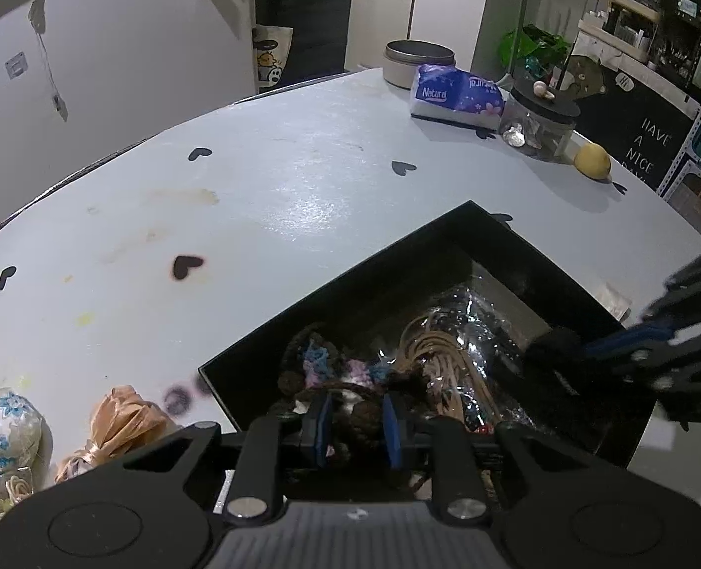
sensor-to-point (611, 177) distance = 16.6 inches
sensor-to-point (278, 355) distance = 7.0 inches
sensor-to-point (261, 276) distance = 10.8 inches
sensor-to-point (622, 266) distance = 12.2 inches
